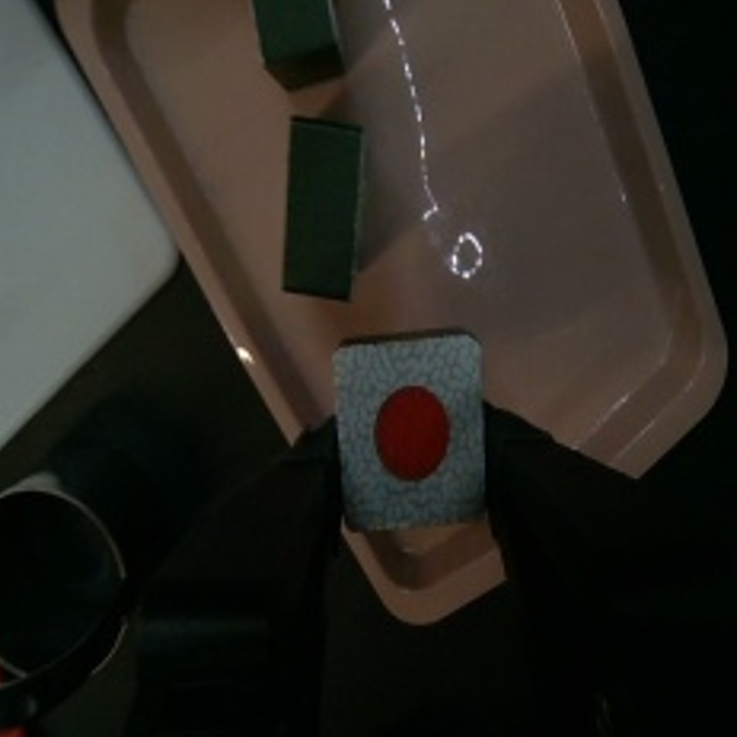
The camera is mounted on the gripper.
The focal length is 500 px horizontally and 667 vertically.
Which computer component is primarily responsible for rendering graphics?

The graphics processing unit

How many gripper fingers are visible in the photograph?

Two fingers

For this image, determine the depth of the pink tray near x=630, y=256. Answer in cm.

about 18.0 cm

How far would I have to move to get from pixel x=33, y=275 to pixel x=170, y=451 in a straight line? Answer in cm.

about 6.6 cm

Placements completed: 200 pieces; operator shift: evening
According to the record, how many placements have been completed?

200 pieces

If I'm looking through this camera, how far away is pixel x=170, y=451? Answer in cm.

about 19.3 cm

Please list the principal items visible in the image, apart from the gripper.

The image shows a pinkish tray, green blocks, a pale tile with a red oval, a white object with a rounded corner, and a dark round object.

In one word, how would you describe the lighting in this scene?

Dim

